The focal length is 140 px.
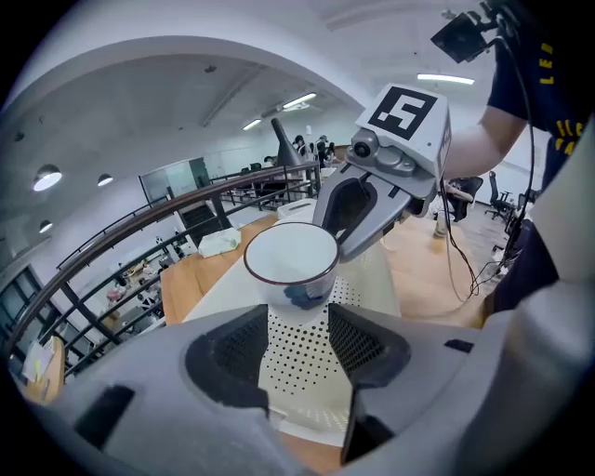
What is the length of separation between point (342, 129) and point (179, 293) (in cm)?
555.8

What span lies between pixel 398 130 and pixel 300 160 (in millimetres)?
592

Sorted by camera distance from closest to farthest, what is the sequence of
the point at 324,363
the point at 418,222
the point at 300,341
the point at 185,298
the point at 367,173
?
the point at 367,173 → the point at 324,363 → the point at 300,341 → the point at 185,298 → the point at 418,222

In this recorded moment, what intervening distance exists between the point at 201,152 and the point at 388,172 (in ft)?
21.80

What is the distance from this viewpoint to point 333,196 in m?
0.16

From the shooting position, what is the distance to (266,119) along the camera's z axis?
4.71 meters

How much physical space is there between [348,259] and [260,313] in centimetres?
9.3

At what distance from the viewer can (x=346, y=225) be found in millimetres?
184

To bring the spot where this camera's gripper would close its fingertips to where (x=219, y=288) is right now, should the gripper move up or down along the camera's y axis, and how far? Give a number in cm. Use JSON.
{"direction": "down", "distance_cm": 3.1}

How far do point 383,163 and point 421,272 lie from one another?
0.39 meters

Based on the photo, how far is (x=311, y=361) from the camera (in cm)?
19.7

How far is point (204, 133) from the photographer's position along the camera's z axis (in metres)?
3.98

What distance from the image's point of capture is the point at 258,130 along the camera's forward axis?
526.6 cm

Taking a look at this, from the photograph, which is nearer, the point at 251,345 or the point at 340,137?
the point at 251,345

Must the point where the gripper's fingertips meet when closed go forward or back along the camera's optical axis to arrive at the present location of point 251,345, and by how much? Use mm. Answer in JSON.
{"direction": "back", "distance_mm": 45}

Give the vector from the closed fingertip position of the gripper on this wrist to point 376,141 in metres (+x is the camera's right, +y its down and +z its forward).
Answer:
(0.069, -0.145, 0.000)

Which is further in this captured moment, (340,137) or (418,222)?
(340,137)

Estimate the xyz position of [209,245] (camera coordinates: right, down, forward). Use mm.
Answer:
(-351, 40, 508)

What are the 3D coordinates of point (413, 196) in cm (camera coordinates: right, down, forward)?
(10.5, -3.6, 10.4)

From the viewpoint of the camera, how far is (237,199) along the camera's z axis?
3902mm

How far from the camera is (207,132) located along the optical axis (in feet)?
13.33

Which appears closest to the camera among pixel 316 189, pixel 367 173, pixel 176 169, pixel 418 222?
pixel 367 173

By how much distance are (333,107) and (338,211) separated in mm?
5598

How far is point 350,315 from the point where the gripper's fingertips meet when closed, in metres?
0.04

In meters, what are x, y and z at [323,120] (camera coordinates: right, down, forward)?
(0.896, -4.067, 4.072)

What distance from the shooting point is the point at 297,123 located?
176.20 inches

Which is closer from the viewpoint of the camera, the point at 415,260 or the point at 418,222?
the point at 415,260
